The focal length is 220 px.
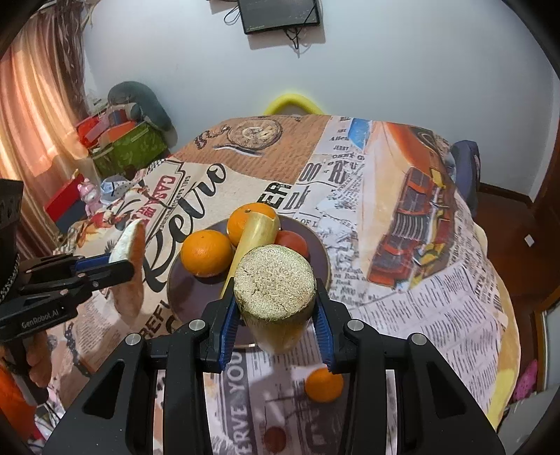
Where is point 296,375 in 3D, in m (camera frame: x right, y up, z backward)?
(0.022, -0.136, -0.172)

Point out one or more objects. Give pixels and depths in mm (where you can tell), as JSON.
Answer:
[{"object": "printed retro newspaper cloth", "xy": [420, 298], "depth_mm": 193}, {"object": "reddish fruit", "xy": [292, 243]}, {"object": "dark round plate", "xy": [319, 252], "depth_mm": 249}]

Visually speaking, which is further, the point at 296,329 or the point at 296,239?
the point at 296,239

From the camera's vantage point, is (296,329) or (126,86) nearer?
(296,329)

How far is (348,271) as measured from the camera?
23.8 cm

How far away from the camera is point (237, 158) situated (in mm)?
432

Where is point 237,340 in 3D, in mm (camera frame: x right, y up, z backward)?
(-34, -102, -184)

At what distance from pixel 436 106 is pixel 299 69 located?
2.667 feet

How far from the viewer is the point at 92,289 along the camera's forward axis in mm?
115

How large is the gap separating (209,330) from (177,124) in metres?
1.650

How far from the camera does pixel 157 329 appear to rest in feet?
0.723

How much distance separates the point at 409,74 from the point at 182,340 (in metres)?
1.342

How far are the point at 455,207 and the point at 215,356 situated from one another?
0.404 m

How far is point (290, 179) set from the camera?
38.4 cm

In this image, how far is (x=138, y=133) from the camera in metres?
1.176

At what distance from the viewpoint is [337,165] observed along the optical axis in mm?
368

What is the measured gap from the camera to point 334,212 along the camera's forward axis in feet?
1.009

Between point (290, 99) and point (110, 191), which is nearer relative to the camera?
point (110, 191)
